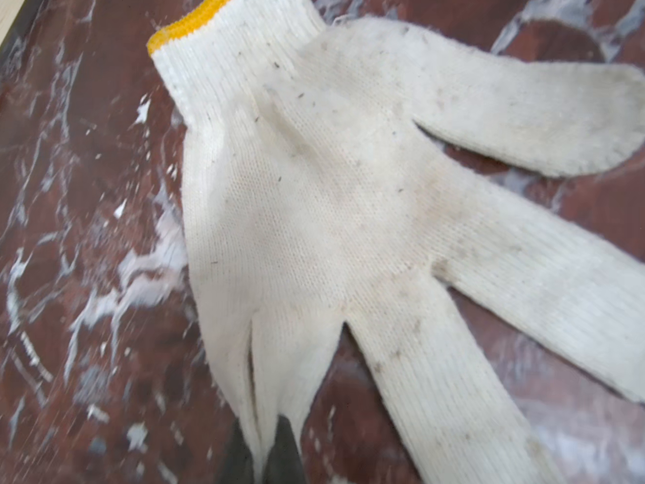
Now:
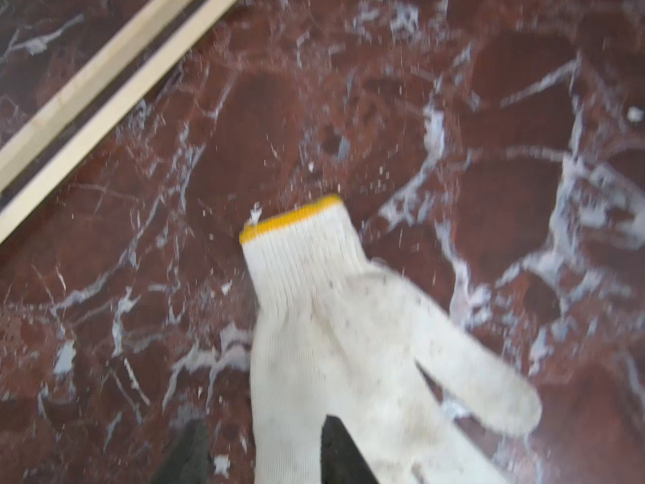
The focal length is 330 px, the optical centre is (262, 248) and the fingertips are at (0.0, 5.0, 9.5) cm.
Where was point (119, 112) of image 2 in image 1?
out of view
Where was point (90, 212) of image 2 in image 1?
out of view
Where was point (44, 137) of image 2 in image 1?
out of view
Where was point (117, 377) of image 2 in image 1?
[16, 356]
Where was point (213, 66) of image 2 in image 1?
out of view
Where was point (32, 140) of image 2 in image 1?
out of view
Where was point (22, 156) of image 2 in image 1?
out of view
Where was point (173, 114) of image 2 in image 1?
[48, 38]
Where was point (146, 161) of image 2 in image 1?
[26, 101]
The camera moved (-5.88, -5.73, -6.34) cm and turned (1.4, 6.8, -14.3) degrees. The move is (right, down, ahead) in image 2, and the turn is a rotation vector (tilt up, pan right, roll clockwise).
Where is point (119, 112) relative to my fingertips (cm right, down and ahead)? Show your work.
Same point in image 1: out of view, so can't triangulate
Estimated depth ≈ 26.5 cm
Right of the camera ≈ -11.5 cm
Down from the camera ≈ -10.2 cm
From the fingertips = (right, down, depth) − fingertips = (-11.5, -10.2, 26.5) − (0.0, 5.0, 9.5) = (-11.5, -15.2, 17.0) cm
Would closing now pinch that exact spot? no
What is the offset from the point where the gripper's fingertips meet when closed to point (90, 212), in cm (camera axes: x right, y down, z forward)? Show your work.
Same point in image 1: out of view, so can't triangulate
Estimated depth ≈ 25.6 cm
Right of the camera = (x − centre x) × depth / focal length = (90 − 262) × 25.6 / 330 = -13.3 cm
Down from the camera = (y − centre y) × depth / focal length = (212 − 248) × 25.6 / 330 = -2.8 cm
From the fingertips = (right, down, depth) − fingertips = (-13.3, -2.8, 25.6) − (0.0, 5.0, 9.5) = (-13.3, -7.8, 16.1) cm
Would closing now pinch that exact spot? no
